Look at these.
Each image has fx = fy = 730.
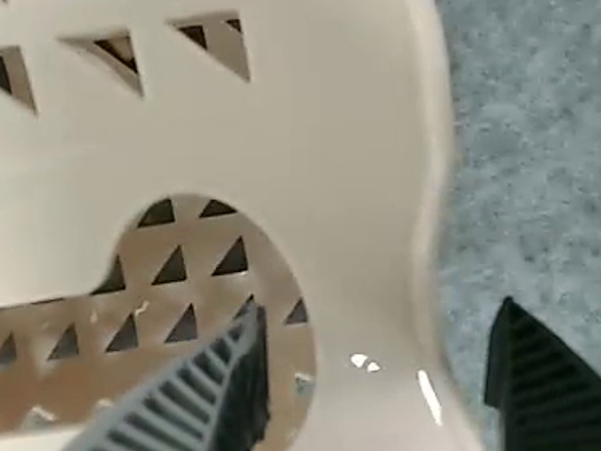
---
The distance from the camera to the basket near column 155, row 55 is 10.2 centimetres.
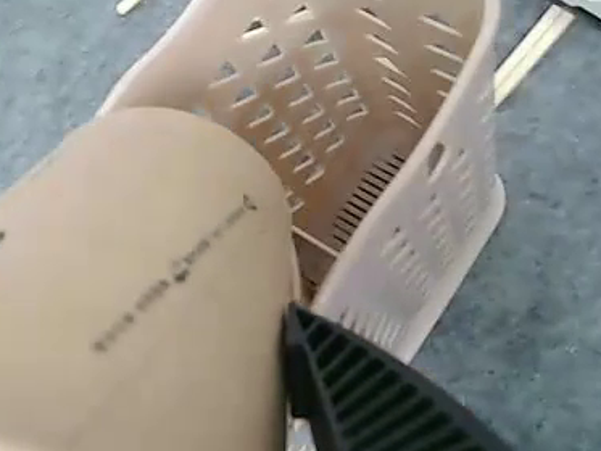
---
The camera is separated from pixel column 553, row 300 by 29.6 centimetres.
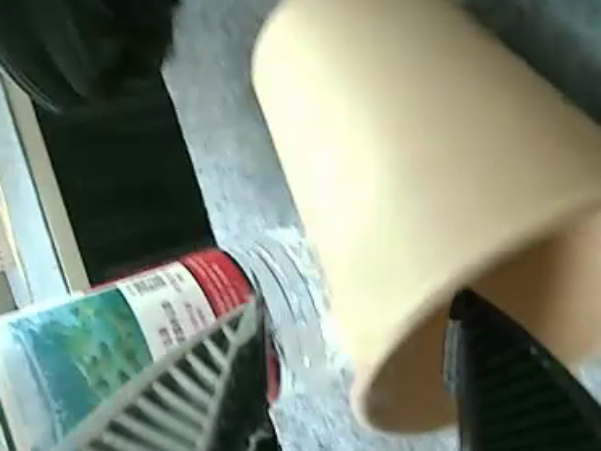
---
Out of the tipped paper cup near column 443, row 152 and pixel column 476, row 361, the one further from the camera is the tipped paper cup near column 443, row 152.
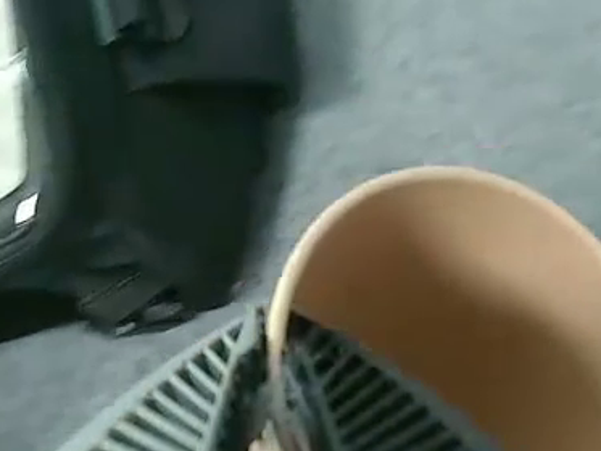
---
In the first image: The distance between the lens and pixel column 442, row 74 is 10.0 centimetres.
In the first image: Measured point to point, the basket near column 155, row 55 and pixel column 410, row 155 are 3.9 centimetres apart.
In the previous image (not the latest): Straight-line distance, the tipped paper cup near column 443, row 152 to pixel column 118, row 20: 23.4 centimetres.
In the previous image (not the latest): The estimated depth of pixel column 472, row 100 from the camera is 13.6 centimetres.
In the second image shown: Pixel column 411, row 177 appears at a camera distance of 17.9 centimetres.
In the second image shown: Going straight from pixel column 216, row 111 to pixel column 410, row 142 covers 11.5 centimetres.
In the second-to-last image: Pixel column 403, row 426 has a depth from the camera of 15.6 centimetres.
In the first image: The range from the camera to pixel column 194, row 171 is 10.9 centimetres.
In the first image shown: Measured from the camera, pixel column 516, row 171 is 18.3 centimetres away.
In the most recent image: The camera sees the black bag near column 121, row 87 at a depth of 33.1 centimetres.
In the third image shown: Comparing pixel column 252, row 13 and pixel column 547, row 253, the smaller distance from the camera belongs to pixel column 547, row 253.
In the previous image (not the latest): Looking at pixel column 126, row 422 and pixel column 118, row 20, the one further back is pixel column 118, row 20.
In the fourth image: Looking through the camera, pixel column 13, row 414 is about 42.3 centimetres away.
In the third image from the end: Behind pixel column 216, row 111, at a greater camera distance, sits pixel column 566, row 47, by 8.5 centimetres.
